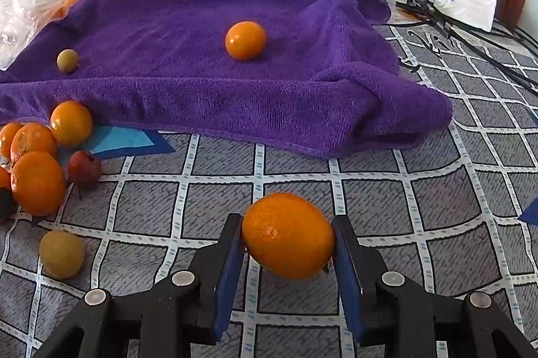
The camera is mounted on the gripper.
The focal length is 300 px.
<question>For someone behind the camera facing the same way, is the small red fruit at (85, 168) on their left-hand side?</question>
<answer>Yes.</answer>
<question>Dragging both straight at the camera, does the small orange at (286, 233) reach it after the small red fruit at (85, 168)?</question>
<answer>No.</answer>
<question>Compared with the right side of the image, does the left side show less or more of the small red fruit at (85, 168)?</question>
<answer>More.</answer>
